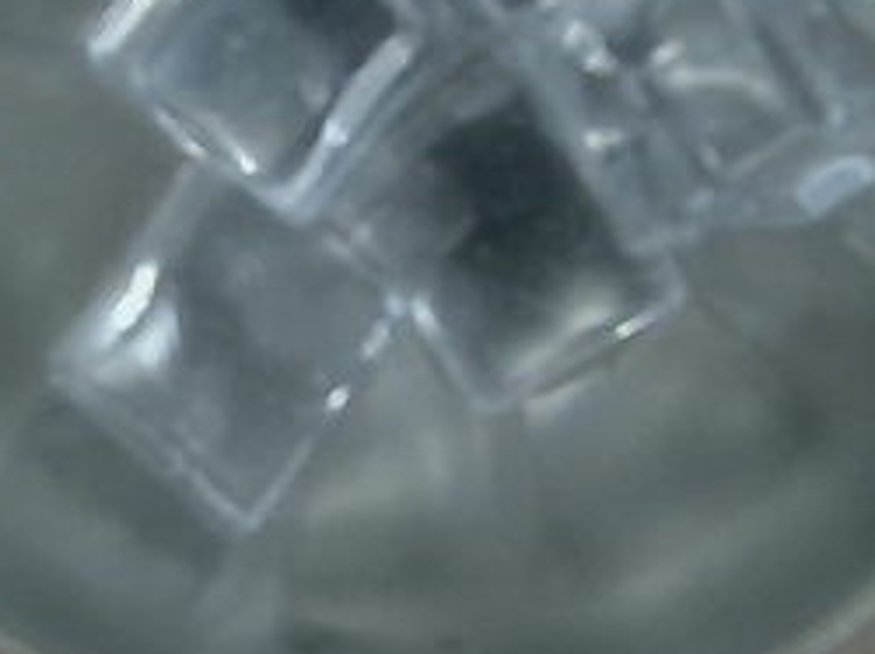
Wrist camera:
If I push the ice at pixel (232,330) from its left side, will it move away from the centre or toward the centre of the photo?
toward the centre
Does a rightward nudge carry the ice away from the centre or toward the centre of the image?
toward the centre
